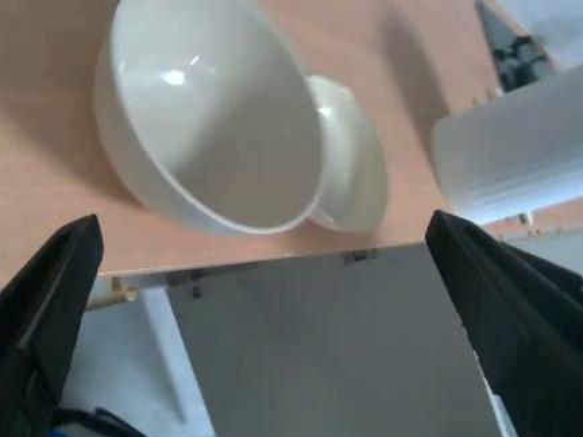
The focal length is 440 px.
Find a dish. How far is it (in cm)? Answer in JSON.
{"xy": [352, 154], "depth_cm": 41.3}
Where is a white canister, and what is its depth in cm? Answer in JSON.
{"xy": [540, 142], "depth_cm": 48.1}
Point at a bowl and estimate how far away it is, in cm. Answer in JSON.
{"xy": [208, 128], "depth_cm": 27.6}
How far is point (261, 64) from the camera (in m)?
0.26
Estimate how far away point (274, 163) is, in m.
0.28
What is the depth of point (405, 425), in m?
0.66
